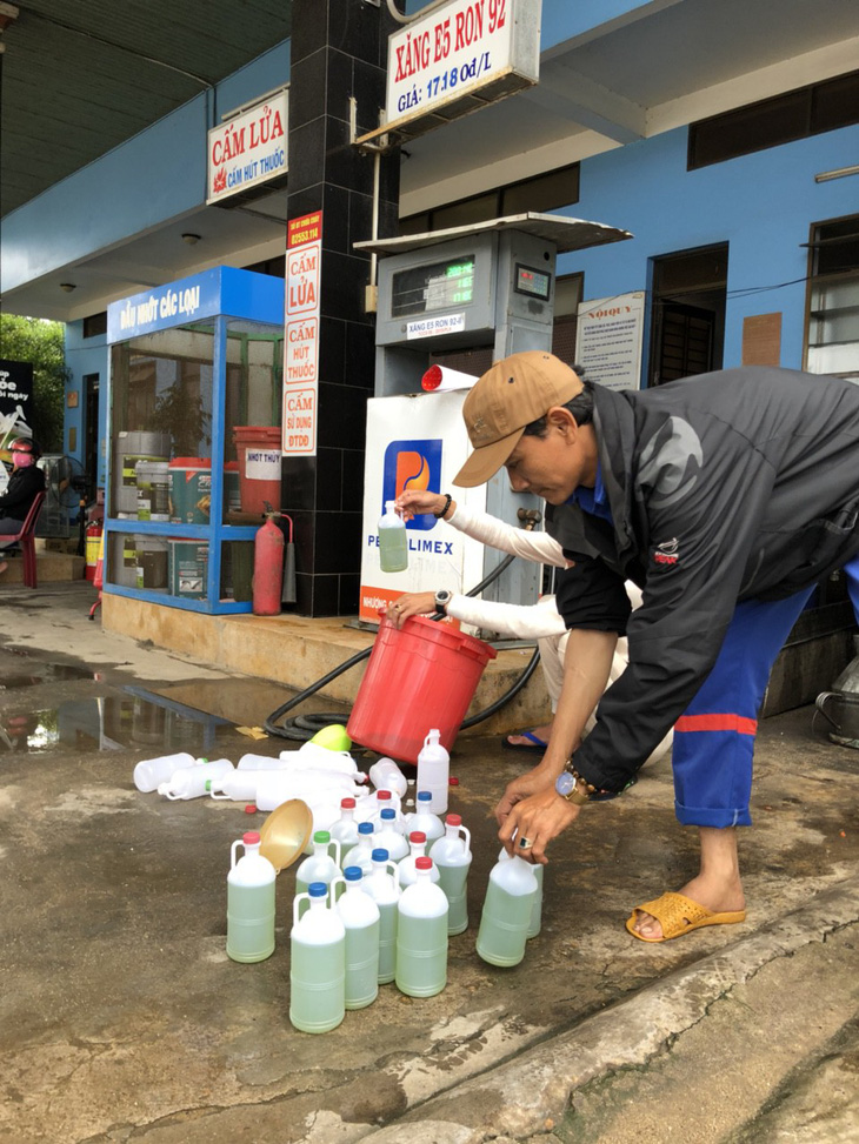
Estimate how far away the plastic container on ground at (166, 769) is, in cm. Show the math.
Endpoints: (132, 777), (196, 761)
Physical span ≈ 26.3 cm
Apparent span = √((196 - 132)² + (777 - 761)²) = 66 px
Focal length ≈ 900 px
Distance = focal length × physical span / apparent span = 900 × 26.3 / 66 = 358.6 cm
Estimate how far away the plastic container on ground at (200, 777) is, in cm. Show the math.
Endpoints: (160, 794), (232, 764)
Physical span ≈ 30.6 cm
Apparent span = √((232 - 160)² + (794 - 764)²) = 78 px
Distance = focal length × physical span / apparent span = 900 × 30.6 / 78 = 353.1 cm
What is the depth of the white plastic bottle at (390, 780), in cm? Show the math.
Endpoints: (380, 758), (404, 797)
Physical span ≈ 18.1 cm
Apparent span = √((404 - 380)² + (797 - 758)²) = 46 px
Distance = focal length × physical span / apparent span = 900 × 18.1 / 46 = 354.1 cm
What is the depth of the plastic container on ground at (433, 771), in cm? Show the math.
Endpoints: (433, 728), (433, 813)
Physical span ≈ 31.9 cm
Apparent span = 813 - 728 = 85 px
Distance = focal length × physical span / apparent span = 900 × 31.9 / 85 = 337.8 cm
